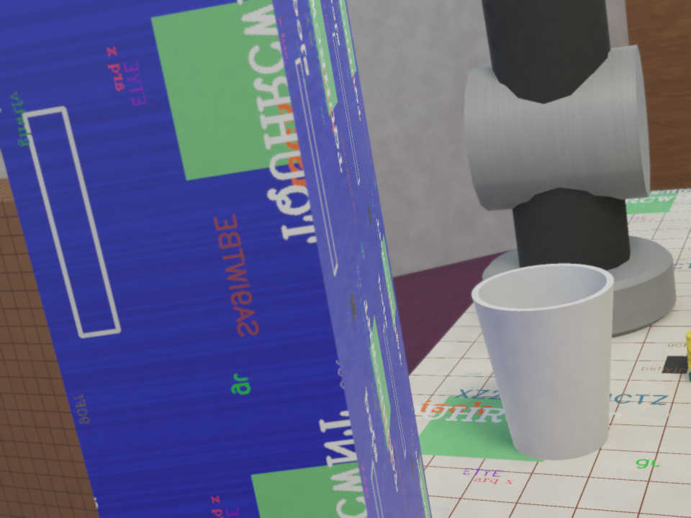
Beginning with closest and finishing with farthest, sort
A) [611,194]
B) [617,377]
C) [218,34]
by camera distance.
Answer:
[218,34], [617,377], [611,194]

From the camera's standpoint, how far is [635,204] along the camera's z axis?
87.3 cm

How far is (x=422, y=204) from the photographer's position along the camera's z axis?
10.364 feet

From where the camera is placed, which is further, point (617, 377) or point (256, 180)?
point (617, 377)

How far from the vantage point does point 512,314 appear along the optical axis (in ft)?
1.43

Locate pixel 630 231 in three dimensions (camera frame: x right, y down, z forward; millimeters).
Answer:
(233, -23, 796)

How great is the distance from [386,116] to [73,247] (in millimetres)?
2917

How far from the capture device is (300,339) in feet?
0.63

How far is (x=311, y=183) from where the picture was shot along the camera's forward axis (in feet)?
0.63

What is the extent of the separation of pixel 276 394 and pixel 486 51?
300.9 cm

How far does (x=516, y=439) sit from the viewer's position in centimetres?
47.1

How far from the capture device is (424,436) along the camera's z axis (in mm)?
507

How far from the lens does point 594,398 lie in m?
0.45

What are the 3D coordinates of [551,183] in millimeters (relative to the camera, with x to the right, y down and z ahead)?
(123, -46, 585)

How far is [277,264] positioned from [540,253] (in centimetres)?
44.1

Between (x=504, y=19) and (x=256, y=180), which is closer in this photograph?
(x=256, y=180)

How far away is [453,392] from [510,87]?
0.605ft

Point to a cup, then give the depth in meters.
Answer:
(551,355), 0.437 meters
